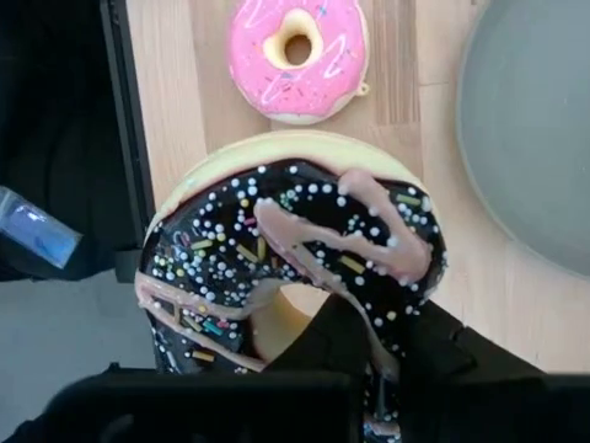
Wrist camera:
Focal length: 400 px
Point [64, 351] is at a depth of 40.7 in.
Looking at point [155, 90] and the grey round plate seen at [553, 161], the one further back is point [155, 90].
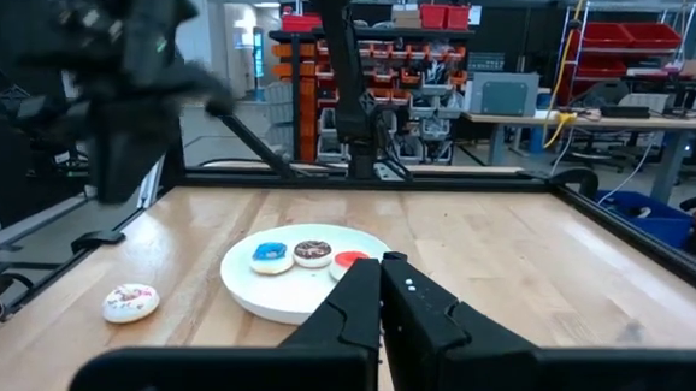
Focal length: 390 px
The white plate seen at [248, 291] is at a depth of 15.4 in.
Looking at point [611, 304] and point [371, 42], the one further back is point [371, 42].
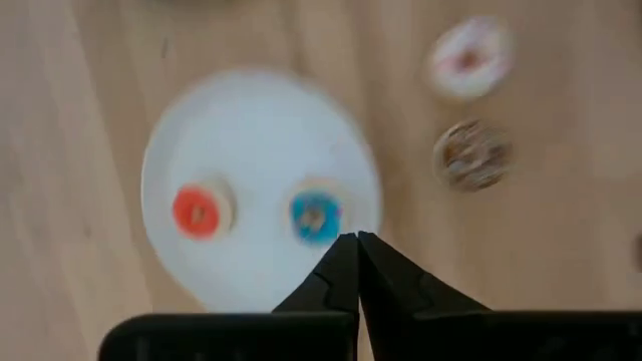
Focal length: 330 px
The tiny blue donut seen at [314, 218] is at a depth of 10.0 in.
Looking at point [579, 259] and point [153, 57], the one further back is point [153, 57].
